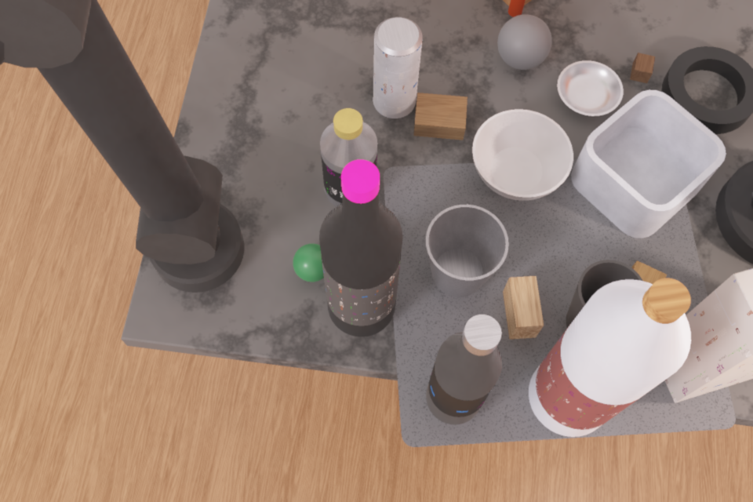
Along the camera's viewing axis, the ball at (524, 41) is 0.98 meters out.
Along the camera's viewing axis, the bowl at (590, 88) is 1.02 meters out.
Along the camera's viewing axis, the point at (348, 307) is 0.81 meters out.
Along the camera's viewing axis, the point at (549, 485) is 1.71 meters out.
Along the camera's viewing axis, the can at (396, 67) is 0.90 meters out.
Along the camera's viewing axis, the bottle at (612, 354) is 0.63 meters out.
